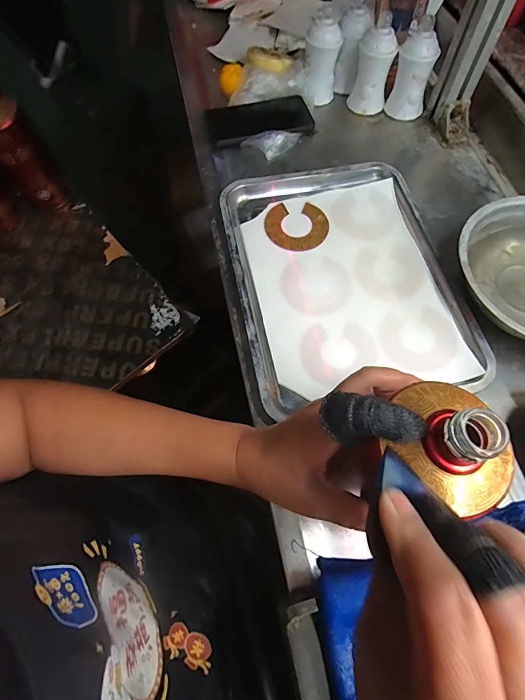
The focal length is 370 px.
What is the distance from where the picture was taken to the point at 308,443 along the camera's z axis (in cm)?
25.8

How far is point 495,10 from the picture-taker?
0.455m

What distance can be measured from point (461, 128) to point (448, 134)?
0.076 feet

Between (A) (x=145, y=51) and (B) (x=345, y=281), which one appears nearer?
(B) (x=345, y=281)

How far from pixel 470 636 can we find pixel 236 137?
2.038ft

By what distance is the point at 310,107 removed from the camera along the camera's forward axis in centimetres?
59.9

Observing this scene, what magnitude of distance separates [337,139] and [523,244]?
315 mm

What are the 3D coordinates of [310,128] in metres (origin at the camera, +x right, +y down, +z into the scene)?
(0.076, -0.351, 0.583)

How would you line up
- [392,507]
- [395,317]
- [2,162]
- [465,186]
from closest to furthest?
[392,507], [395,317], [465,186], [2,162]

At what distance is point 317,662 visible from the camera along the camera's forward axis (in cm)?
28.9

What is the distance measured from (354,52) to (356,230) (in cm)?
32.3

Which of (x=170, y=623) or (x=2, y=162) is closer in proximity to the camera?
(x=170, y=623)

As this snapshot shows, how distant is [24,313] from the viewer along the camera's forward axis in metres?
0.616

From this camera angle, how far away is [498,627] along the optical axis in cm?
11.9

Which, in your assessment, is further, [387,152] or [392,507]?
[387,152]

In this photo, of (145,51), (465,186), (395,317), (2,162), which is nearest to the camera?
(395,317)

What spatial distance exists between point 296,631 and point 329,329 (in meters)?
0.288

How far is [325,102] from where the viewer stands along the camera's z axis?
0.612m

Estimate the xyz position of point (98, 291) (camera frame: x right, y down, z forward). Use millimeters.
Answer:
(-276, -98, 619)

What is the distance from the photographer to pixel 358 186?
1.692 feet

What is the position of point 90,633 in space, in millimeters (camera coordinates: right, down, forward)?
(-91, 150, 195)

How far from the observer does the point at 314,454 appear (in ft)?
0.843

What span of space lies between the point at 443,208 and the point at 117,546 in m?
0.565
